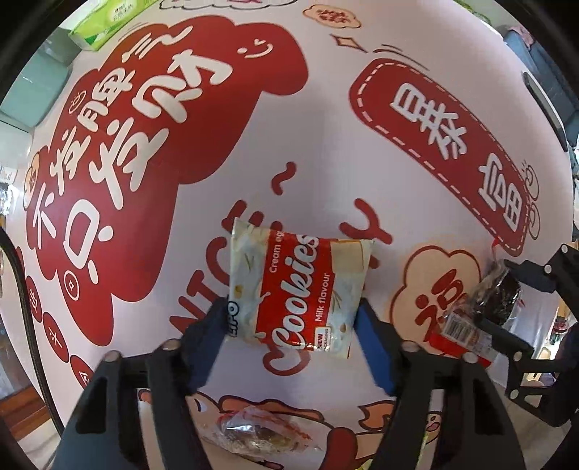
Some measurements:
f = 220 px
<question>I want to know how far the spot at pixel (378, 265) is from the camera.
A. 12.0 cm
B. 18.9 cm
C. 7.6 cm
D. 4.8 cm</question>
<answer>A.</answer>
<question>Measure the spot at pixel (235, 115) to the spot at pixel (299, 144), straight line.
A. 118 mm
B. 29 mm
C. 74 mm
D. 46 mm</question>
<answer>D.</answer>
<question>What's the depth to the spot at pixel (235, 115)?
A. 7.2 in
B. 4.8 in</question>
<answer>B.</answer>
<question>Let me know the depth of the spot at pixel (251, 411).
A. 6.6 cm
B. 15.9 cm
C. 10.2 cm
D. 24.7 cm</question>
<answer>C.</answer>
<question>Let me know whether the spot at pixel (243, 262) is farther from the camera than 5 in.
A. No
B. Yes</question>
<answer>A.</answer>
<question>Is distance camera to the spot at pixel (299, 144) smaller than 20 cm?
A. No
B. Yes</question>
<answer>B.</answer>
